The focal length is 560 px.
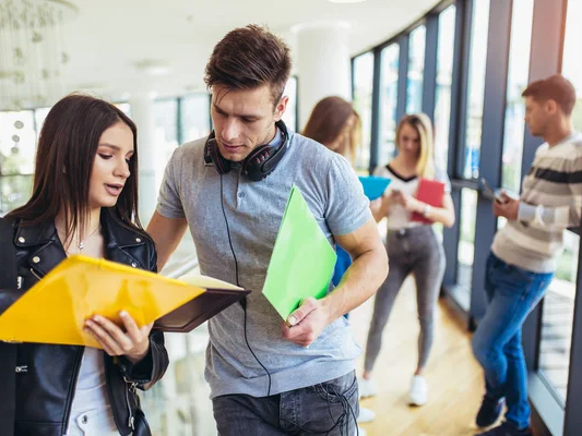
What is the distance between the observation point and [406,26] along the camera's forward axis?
678 centimetres

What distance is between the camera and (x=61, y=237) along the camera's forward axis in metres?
1.21

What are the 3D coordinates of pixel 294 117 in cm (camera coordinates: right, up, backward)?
(6, 202, -1122)

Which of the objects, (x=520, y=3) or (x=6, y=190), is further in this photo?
(x=6, y=190)

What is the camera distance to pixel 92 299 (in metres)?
0.89

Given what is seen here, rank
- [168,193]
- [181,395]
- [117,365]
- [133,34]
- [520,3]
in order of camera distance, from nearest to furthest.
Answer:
[117,365], [168,193], [181,395], [520,3], [133,34]

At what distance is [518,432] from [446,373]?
0.85 meters

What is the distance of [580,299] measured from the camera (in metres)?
2.27

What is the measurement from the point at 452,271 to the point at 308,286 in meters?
4.39

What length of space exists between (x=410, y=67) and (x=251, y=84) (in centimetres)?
618

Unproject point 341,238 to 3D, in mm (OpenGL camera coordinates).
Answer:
(123, -50, -1381)

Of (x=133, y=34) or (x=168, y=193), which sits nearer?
(x=168, y=193)

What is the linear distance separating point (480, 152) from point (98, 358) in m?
3.58

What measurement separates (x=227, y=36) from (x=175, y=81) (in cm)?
1194

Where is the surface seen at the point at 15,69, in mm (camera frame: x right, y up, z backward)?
(-3655, 1980, -7354)

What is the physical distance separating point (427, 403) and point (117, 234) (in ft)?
8.29

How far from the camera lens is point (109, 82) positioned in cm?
1268

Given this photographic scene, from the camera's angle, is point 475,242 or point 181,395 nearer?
point 181,395

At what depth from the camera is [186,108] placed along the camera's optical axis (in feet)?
53.3

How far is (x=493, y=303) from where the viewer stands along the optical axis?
273 centimetres

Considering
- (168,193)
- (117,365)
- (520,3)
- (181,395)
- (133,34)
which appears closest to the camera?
(117,365)

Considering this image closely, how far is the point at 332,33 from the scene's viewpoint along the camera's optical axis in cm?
676

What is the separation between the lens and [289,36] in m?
7.40
